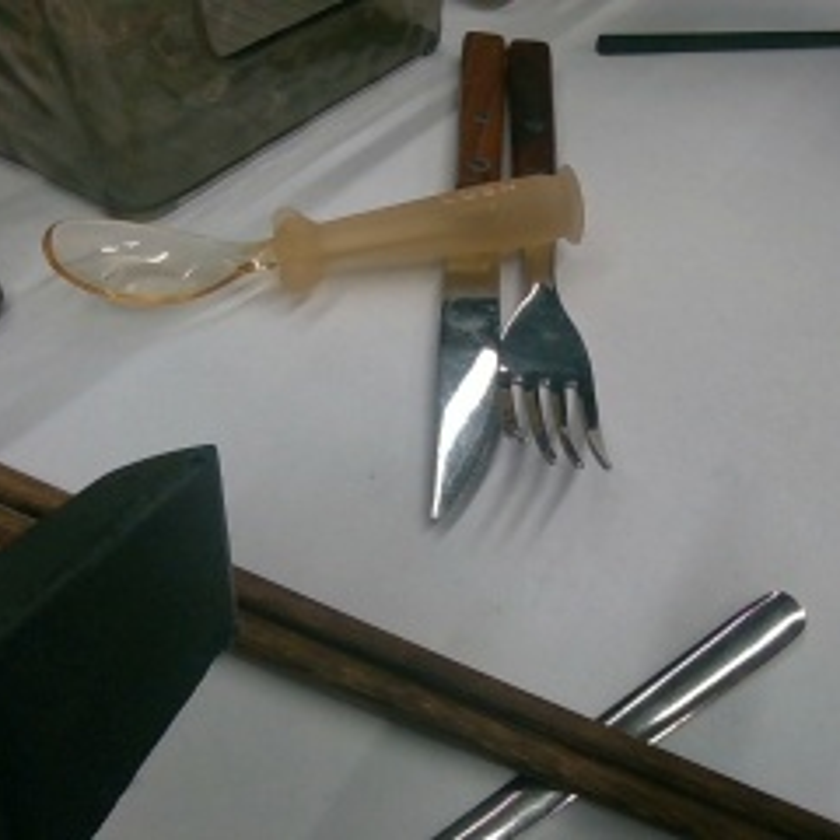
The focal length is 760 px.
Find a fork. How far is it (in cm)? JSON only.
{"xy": [540, 351], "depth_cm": 18.6}
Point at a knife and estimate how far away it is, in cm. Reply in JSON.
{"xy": [470, 421], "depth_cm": 17.0}
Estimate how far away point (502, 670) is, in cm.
13.8
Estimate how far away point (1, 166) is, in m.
0.211
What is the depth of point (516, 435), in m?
0.170
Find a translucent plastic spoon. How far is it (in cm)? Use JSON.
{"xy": [138, 264], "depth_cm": 18.9}
